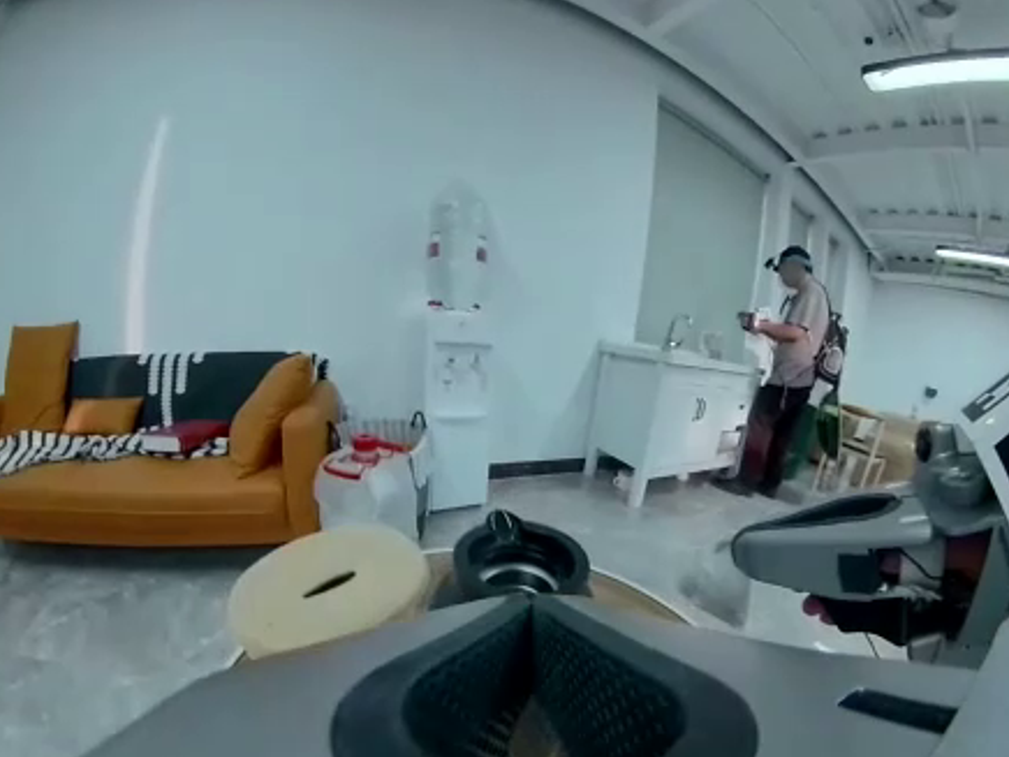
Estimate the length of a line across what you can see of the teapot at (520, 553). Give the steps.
True size ≈ 9.4 cm
Opposite edges: (451, 558), (581, 549)
Apparent size = √((581 - 451)² + (558 - 549)²) = 130 px
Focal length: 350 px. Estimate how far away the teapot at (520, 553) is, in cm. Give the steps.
Distance from the camera = focal length × true size / apparent size = 350 × 9.4 / 130 = 25.3 cm
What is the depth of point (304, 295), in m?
1.288
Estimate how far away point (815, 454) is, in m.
2.730
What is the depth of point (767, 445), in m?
2.054
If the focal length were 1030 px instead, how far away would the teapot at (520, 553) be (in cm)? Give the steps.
Distance from the camera = focal length × true size / apparent size = 1030 × 9.4 / 130 = 74.5 cm
